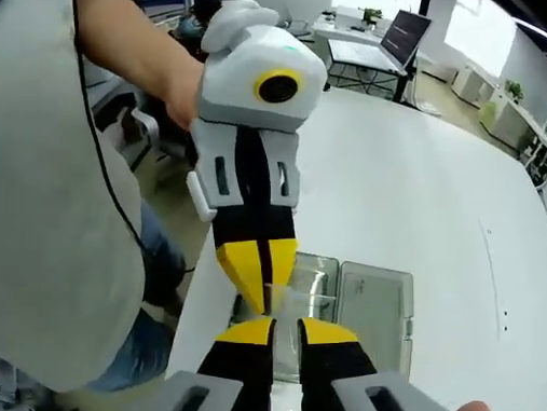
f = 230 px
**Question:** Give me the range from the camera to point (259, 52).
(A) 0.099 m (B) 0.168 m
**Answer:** (A)

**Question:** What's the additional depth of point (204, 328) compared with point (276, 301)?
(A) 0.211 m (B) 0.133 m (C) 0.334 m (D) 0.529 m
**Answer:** (B)

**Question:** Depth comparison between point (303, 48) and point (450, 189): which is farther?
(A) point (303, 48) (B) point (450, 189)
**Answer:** (B)

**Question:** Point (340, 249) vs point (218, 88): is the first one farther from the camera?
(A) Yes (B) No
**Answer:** (A)

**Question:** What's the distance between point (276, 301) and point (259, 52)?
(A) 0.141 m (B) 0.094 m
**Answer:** (A)

